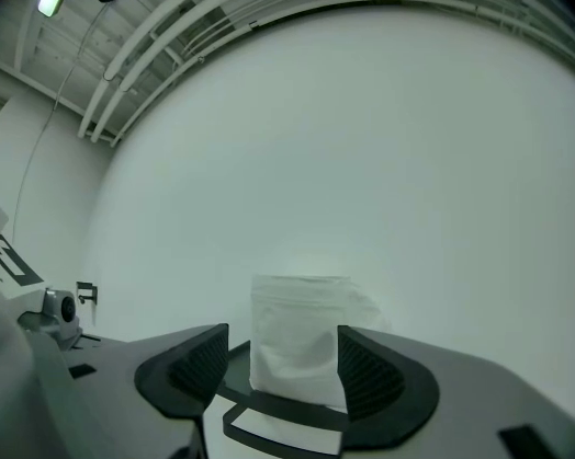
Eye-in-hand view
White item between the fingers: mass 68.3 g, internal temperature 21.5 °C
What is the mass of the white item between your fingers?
The white item has a mass of 68.3 g.
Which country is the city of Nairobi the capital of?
Nairobi is the capital of Kenya.
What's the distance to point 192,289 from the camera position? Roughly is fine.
258 millimeters
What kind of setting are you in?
An indoor room with pale walls
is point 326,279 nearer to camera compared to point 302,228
Yes
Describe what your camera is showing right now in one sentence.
Two dark-tipped gripper fingers frame a white pouch-like item in front of a plain pale wall, with pipes along the ceiling above.
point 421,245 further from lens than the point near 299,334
Yes
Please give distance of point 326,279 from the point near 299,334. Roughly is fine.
42 millimeters
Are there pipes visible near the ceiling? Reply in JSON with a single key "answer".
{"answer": "yes"}
